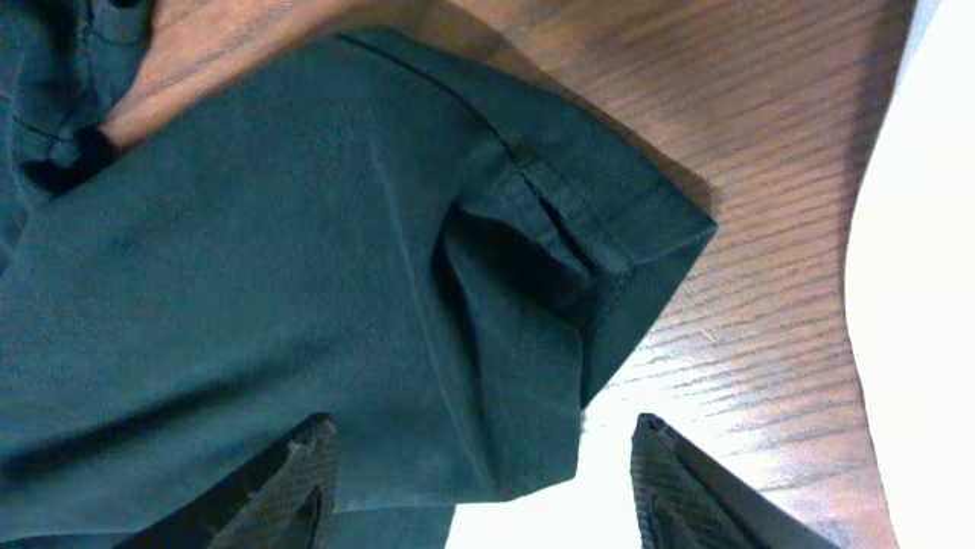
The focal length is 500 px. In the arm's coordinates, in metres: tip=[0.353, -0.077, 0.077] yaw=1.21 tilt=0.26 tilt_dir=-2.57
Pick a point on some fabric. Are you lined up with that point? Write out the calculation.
Fabric: pixel (384, 250)
Spot straight below the gripper: (531, 319)
Gap right in the picture ≈ -0.052 m
Gap up in the picture ≈ 0.020 m
Picture right, in the arm's axes = (cos(yaw), sin(yaw)) = (cos(1.21), sin(1.21)) = (0.353, 0.936)
Picture up, in the arm's axes = (-sin(yaw), cos(yaw)) = (-0.936, 0.353)
Move = gap right × picture right + gap up × picture up = -0.052 × (0.353, 0.936) + 0.020 × (-0.936, 0.353) = (-0.037, -0.042) m
Goal = tip + move = (0.353, -0.077) + (-0.037, -0.042) = (0.316, -0.119) m
Distance to move = √((-0.037)² + (-0.042)²) = 0.056 m
Lined up (within 0.02 m)? 0.056 ≥ 0.02, so no
